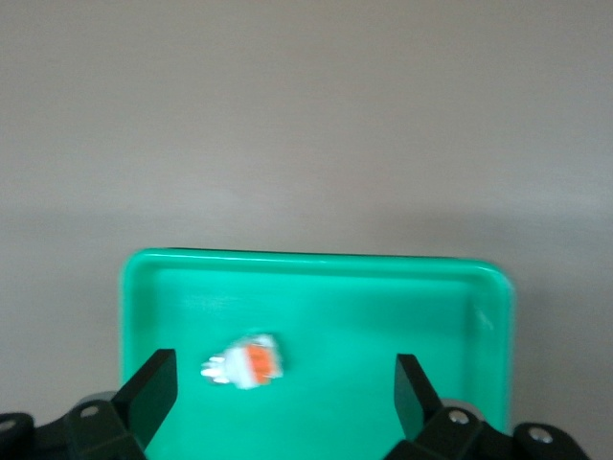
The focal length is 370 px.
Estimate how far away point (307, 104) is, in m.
0.333
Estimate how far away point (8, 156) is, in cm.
36.7
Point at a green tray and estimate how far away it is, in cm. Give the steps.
Position in the image: (341, 313)
Edges: (123, 354), (510, 354)
Size in pixels = 510 - 123 = 387 px
Real size ≈ 33.7 cm
Distance = focal length × real size / size in pixels = 370 × 33.7 / 387 = 32.2 cm
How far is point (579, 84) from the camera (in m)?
0.307
